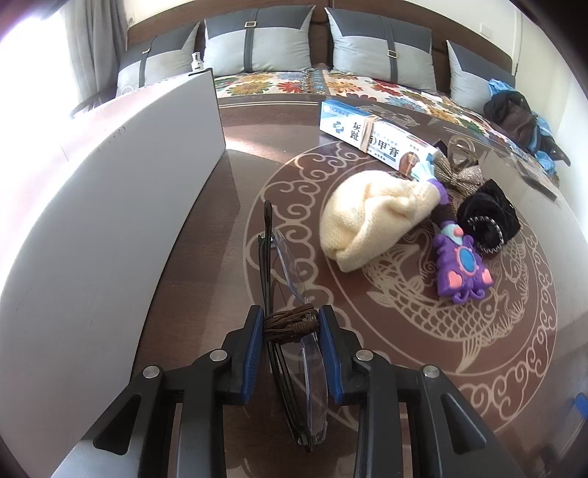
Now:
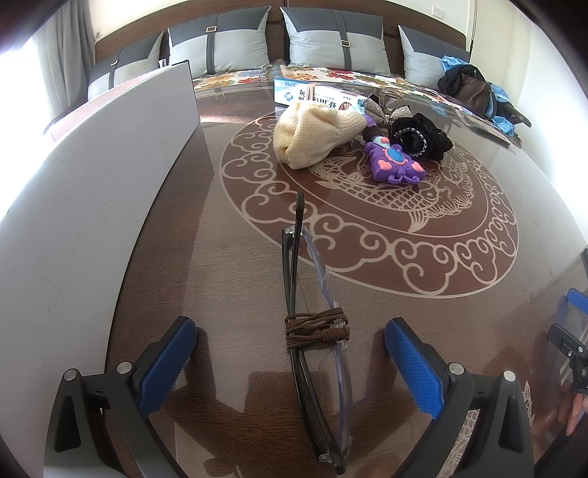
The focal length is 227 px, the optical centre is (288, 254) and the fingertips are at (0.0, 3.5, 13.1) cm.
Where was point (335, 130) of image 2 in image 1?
[407, 225]
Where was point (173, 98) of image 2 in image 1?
[193, 122]
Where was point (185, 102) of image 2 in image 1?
[208, 126]
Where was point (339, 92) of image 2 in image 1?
[405, 136]
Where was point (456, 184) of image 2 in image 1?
[515, 282]
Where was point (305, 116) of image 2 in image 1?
[379, 214]
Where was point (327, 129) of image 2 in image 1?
[400, 228]
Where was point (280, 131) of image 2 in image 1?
[334, 223]
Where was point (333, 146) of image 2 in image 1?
[397, 240]
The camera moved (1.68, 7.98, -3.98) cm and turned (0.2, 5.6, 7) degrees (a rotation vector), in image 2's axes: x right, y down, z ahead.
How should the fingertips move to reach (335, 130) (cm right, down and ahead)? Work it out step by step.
In image 1: (407, 225)
Lens distortion: too large to triangulate
Depth ~ 16.6 cm
Right of the camera ~ 4.0 cm
Down from the camera ~ -10.4 cm
From the fingertips = (right, down, depth) - fingertips = (4.0, -10.4, 16.6) - (0.0, 3.5, 13.1) = (4.0, -13.9, 3.5) cm
If I closed now, would that point be between the fingertips? no
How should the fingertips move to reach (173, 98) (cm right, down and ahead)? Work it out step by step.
In image 1: (193, 122)
Lens distortion: too large to triangulate
Depth ~ 17.7 cm
Right of the camera ~ -12.3 cm
Down from the camera ~ -16.8 cm
From the fingertips = (right, down, depth) - fingertips = (-12.3, -16.8, 17.7) - (0.0, 3.5, 13.1) = (-12.3, -20.3, 4.6) cm
If I closed now, would that point be between the fingertips? no
